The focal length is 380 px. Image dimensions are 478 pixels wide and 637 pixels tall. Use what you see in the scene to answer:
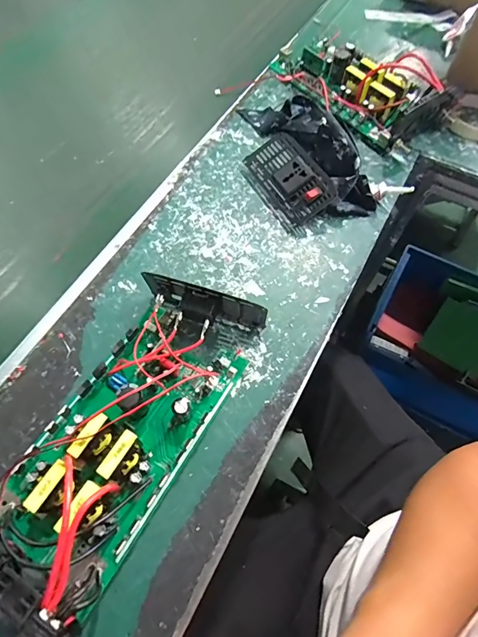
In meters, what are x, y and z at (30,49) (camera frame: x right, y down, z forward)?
(-0.429, -0.554, 0.773)

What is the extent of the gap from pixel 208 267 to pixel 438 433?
919 mm

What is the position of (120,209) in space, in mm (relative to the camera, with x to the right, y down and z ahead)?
(-299, -275, 946)

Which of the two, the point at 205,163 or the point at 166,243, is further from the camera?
the point at 205,163

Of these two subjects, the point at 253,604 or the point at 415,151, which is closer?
the point at 253,604

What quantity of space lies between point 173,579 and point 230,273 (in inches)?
12.29

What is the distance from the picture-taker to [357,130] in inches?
22.14

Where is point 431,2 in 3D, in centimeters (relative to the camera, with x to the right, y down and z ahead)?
(38.4, -63.2, 75.1)

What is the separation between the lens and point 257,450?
0.371 meters

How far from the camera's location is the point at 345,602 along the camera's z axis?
0.399 m

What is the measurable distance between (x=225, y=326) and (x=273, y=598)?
383mm

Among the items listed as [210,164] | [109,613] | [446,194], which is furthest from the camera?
[446,194]

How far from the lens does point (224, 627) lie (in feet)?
1.566

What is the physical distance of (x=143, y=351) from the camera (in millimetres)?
402

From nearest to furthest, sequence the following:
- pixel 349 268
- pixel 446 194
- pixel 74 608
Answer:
pixel 74 608
pixel 349 268
pixel 446 194

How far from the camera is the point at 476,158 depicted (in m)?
0.547

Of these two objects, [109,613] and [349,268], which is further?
[349,268]

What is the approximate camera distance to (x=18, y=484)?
337 mm

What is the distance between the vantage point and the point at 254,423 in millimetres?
381

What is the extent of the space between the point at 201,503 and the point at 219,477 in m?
0.028

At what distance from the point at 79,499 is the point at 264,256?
0.320 m

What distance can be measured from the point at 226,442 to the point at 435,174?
19.81 inches

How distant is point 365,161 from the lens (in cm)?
55.0
